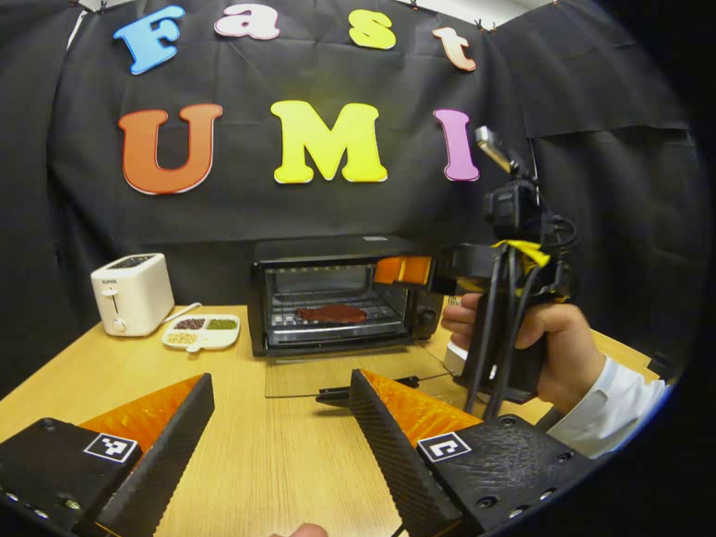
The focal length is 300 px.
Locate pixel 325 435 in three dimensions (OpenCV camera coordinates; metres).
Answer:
(-0.025, 0.223, 0.296)

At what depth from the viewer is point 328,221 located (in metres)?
0.776

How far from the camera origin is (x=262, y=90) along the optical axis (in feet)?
2.152

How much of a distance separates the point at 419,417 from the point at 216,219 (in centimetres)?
71.8

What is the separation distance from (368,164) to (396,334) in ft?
1.769

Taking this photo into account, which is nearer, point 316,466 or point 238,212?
point 316,466

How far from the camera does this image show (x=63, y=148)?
425 mm

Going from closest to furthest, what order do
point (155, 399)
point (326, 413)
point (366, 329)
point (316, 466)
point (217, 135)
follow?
point (155, 399) → point (316, 466) → point (326, 413) → point (366, 329) → point (217, 135)

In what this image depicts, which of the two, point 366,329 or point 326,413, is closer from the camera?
point 326,413

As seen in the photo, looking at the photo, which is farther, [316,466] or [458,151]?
[458,151]

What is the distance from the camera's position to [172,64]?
1.724 ft

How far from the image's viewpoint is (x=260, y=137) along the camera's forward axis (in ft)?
2.233

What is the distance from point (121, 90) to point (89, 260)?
582 mm

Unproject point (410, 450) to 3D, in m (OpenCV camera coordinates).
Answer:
(0.021, 0.065, 0.077)

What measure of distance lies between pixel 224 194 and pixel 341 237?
325mm

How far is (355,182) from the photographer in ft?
2.578

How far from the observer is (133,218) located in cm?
58.5

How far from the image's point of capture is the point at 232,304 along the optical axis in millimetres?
728

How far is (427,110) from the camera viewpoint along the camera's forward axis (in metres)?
0.823

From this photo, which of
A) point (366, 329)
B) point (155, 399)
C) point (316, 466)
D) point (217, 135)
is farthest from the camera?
point (217, 135)

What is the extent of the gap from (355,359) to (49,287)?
0.787m

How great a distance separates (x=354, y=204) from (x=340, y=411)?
1.993 feet

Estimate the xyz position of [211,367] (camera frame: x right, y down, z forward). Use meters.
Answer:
(-0.220, 0.184, 0.399)
